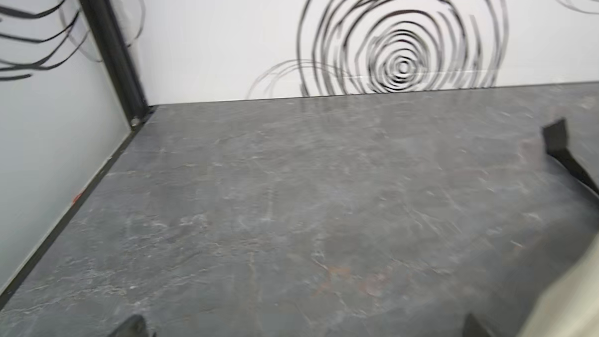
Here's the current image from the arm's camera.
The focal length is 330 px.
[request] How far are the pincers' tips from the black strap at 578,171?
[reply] 0.364 metres
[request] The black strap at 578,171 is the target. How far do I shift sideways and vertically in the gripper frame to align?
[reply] 0.273 metres right, 0.092 metres down
